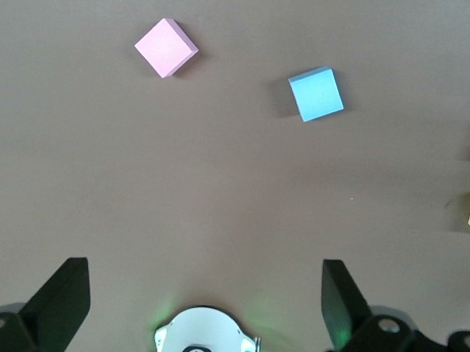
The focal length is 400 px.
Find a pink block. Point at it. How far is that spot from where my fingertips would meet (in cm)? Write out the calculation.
Where the fingertips would meet: pixel (205, 282), depth: about 16.4 cm
Pink block: pixel (167, 47), depth: about 56.5 cm
Ahead = object depth - fingertip depth = 56.5 - 16.4 = 40.1 cm
Right of the fingertips: about -8.0 cm
Down from the fingertips: about -18.4 cm
Total distance = sqrt(ahead^2 + right^2 + down^2) = sqrt(40.1^2 + (-8.0)^2 + (-18.4)^2) = 44.8 cm
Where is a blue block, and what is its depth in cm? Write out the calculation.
Pixel: (314, 88)
Opposite edges: (309, 72), (324, 115)
Apparent size = sqrt((324 - 309)^2 + (115 - 72)^2) = 46 px
Actual size: about 6.5 cm
Distance = focal length * actual size / apparent size = 400 * 6.5 / 46 = 56.5 cm
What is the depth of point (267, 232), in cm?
68.5
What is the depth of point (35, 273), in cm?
74.8
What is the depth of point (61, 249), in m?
0.730
